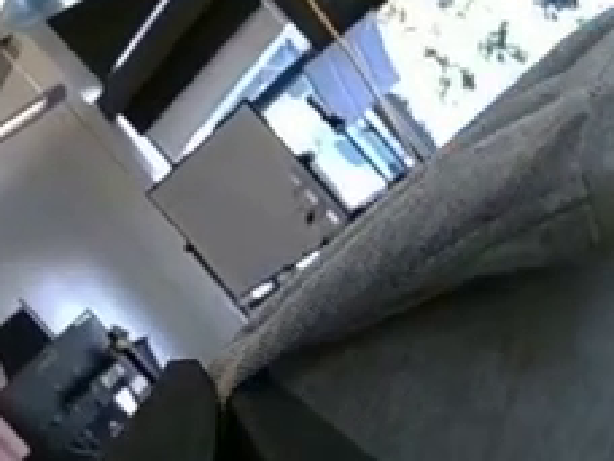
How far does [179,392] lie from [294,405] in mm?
12

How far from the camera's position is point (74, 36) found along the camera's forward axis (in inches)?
180.62

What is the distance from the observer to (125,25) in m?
4.394

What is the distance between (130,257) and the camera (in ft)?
14.435

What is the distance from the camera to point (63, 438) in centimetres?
311.5

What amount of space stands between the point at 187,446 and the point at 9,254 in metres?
4.285

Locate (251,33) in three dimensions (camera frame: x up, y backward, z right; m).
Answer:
(0.933, -4.184, -0.277)

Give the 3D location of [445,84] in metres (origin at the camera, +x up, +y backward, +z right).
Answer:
(0.592, -3.734, 0.540)

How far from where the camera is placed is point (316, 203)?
3.910 meters

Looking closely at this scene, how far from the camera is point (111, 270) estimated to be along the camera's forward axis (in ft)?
14.218

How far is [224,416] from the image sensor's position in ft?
0.286

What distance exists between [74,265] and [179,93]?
105.8 cm

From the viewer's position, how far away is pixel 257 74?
4.257 m

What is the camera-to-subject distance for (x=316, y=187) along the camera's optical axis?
3.917m

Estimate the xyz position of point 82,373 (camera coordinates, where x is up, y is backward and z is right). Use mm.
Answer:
(-539, -3194, -850)
